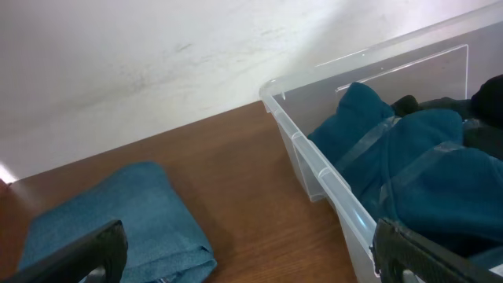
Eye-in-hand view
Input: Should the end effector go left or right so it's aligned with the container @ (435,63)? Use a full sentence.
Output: To line up with the container @ (435,63), the gripper must shift right.
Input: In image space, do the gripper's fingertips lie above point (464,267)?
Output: Yes.
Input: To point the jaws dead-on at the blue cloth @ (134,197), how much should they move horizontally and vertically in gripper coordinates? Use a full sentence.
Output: To center the blue cloth @ (134,197) on the tool axis, the gripper moves 0.154 metres left and 0.139 metres down.
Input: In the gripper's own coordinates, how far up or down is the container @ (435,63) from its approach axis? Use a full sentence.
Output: From the hand camera's perspective, the container @ (435,63) is offset from the gripper centerline by 0.019 metres up.
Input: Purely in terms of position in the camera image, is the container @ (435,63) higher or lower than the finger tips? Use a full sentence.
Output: The container @ (435,63) is higher in the camera image.
